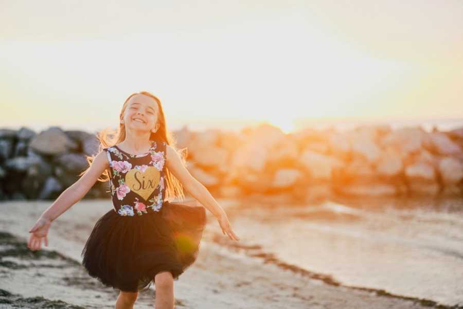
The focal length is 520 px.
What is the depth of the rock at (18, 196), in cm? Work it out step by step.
Edge pixels: (11, 196), (25, 197)
True size: about 32.1 cm
Size in the image = sqrt((25 - 11)^2 + (197 - 196)^2) = 14 px
Distance = focal length * true size / size in the image = 520 * 32.1 / 14 = 1192.3 cm
